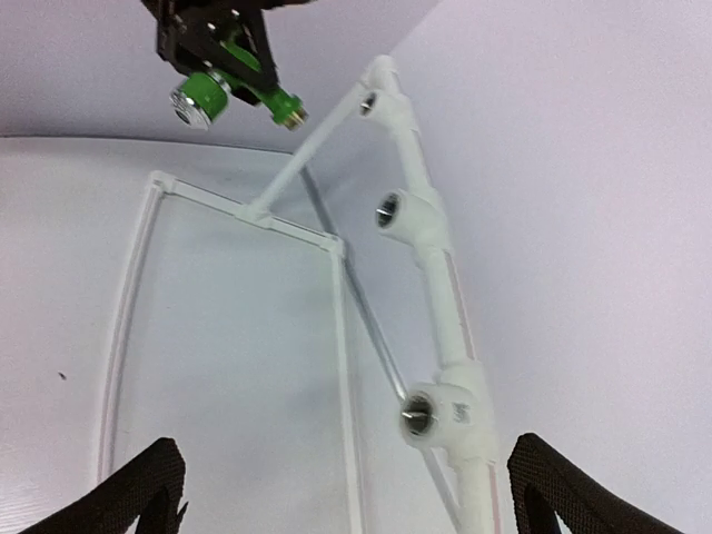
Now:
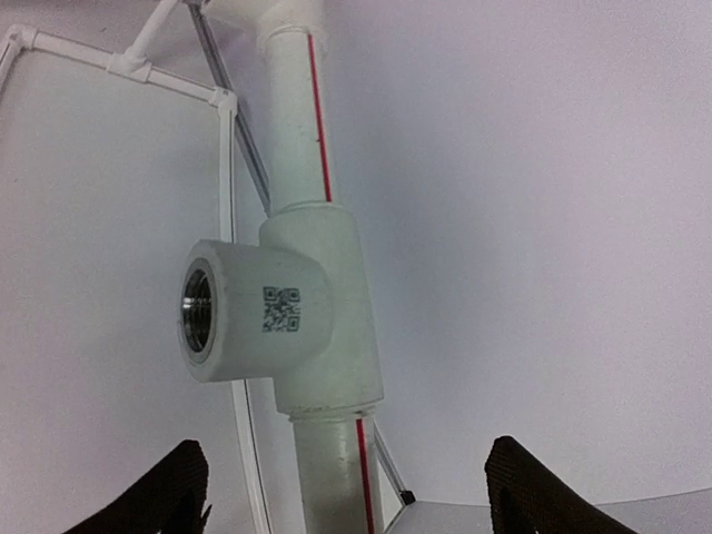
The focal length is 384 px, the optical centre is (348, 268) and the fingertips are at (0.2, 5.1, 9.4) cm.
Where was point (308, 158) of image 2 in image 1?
[458, 335]
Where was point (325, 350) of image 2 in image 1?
[477, 430]
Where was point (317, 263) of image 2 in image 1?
[471, 391]
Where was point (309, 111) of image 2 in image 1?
[453, 306]
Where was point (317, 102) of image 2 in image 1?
[460, 302]
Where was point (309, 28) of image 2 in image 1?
[446, 250]
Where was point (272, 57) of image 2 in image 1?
[429, 269]
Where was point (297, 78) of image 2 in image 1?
[446, 286]
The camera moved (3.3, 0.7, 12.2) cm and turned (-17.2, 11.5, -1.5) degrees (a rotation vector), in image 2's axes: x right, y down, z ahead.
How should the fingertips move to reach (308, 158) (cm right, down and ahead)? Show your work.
Same point in image 1: (458, 335)
Lens distortion: too large to triangulate
Depth ≈ 12.4 cm
Right of the camera = (x - centre x) * depth / focal length = (308 - 348) * 12.4 / 384 = -1.3 cm
Down from the camera = (y - centre y) * depth / focal length = (158 - 268) * 12.4 / 384 = -3.6 cm
From the fingertips = (right, down, depth) - fingertips = (-1.3, -3.6, 12.4) - (0.2, 5.1, 9.4) = (-1.5, -8.7, 3.0) cm
Would the fingertips close on that exact spot? no
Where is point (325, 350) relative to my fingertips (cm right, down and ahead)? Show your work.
Same point in image 1: (477, 430)
Lens distortion: too large to triangulate
Depth ≈ 10.5 cm
Right of the camera = (x - centre x) * depth / focal length = (325 - 348) * 10.5 / 384 = -0.6 cm
Down from the camera = (y - centre y) * depth / focal length = (350 - 268) * 10.5 / 384 = 2.2 cm
From the fingertips = (right, down, depth) - fingertips = (-0.6, 2.2, 10.5) - (0.2, 5.1, 9.4) = (-0.8, -2.9, 1.1) cm
Would the fingertips close on that exact spot? no
